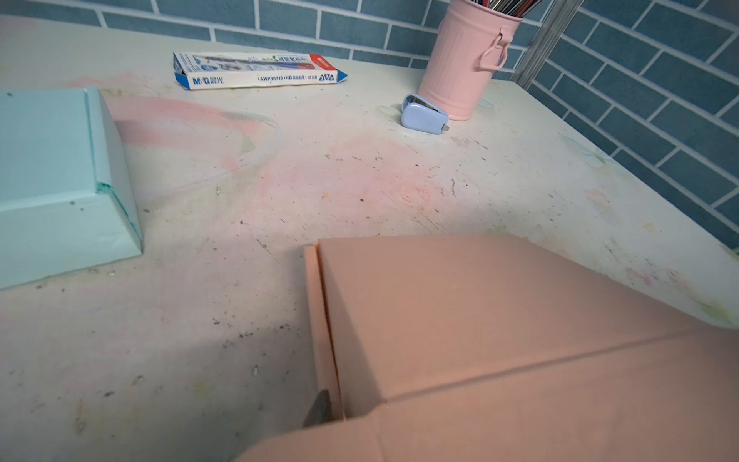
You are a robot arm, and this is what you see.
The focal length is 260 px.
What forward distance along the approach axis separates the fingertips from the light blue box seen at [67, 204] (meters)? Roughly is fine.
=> 0.06 m.
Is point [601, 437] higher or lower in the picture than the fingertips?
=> Lower.
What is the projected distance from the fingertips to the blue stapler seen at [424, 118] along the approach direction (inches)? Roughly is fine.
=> 12 in.
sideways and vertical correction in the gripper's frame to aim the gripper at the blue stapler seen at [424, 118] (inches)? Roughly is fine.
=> Right 3 in, up 3 in.
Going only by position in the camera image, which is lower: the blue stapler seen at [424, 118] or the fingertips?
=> The fingertips.
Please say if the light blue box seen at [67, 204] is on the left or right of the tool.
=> Left.
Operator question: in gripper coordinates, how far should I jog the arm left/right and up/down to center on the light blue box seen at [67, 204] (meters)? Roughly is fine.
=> Left 0.14 m, up 0.05 m.
